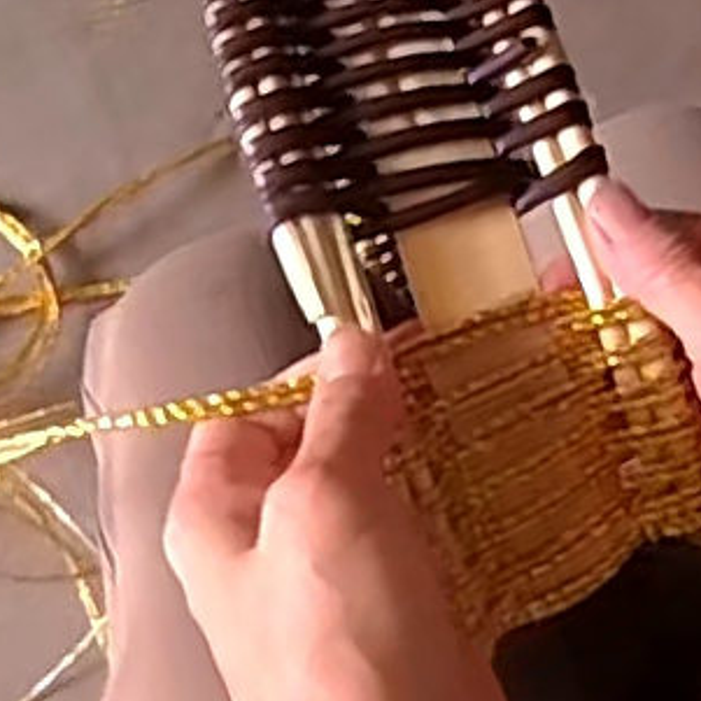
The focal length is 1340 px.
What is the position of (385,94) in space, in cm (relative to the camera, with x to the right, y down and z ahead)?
(1.0, -7.4, 38.3)

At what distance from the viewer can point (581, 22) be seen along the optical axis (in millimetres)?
1083

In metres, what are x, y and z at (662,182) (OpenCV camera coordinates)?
(0.117, -0.063, 0.494)

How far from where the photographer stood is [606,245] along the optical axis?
349mm

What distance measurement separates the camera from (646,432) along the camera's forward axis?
14.27 inches

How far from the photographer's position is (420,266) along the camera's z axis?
36.3cm

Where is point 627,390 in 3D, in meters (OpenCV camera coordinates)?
(0.074, 0.011, 0.360)

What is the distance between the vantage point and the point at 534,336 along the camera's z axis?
0.36 meters

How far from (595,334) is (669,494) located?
0.05 m

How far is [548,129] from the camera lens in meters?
0.37

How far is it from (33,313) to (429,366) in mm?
676

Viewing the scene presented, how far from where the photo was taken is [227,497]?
32.2 centimetres

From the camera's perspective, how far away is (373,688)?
27.4 centimetres

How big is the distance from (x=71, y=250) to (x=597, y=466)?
27.71 inches

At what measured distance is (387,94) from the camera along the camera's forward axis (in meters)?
0.38
